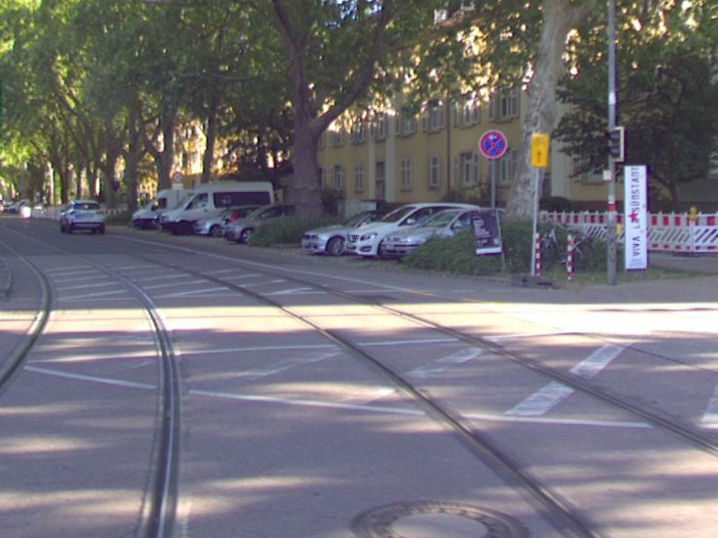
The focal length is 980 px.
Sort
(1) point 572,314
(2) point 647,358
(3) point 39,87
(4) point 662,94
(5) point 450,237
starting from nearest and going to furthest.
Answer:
(2) point 647,358, (1) point 572,314, (5) point 450,237, (4) point 662,94, (3) point 39,87

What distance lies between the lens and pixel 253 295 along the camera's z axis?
17080 mm

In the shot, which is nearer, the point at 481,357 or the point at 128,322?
the point at 481,357

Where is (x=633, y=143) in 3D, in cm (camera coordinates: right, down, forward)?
(815, -367, 2973)

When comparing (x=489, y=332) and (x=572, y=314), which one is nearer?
(x=489, y=332)

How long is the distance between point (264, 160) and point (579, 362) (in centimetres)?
6086

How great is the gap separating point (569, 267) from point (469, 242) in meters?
2.96

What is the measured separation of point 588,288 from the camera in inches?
749

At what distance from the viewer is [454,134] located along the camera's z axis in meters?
49.5

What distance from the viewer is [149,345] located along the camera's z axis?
35.6ft

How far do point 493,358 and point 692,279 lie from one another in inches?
433

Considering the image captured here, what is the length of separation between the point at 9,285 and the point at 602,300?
11.2 meters

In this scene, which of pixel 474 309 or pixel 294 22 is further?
pixel 294 22

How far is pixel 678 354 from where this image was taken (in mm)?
9939

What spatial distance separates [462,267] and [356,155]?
3995 cm

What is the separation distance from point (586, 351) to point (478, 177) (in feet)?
124

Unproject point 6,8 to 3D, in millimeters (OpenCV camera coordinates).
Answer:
(-24343, -17452, 64943)

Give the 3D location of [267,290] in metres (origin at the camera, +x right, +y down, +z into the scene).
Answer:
(-1.70, 0.37, 18.03)

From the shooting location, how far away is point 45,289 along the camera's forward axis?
1877 centimetres

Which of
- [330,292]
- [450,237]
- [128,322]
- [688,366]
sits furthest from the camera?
[450,237]

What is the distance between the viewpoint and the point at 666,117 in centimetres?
2949

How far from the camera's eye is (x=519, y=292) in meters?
18.4

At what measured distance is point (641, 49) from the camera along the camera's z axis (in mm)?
26786
